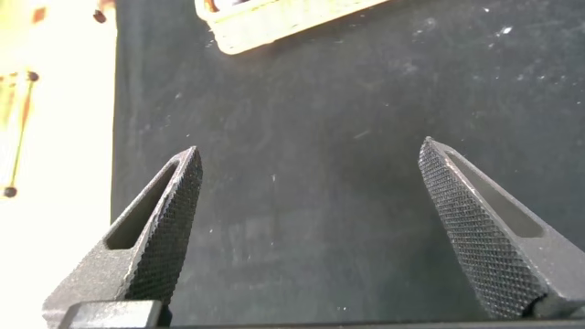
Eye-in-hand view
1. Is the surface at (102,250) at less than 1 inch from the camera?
no
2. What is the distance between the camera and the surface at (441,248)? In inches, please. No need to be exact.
11 inches
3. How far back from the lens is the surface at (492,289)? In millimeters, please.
82 millimeters
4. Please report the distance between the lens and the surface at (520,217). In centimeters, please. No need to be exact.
8 centimeters
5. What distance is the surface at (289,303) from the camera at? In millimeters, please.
290 millimeters
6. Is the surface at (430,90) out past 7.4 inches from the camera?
yes
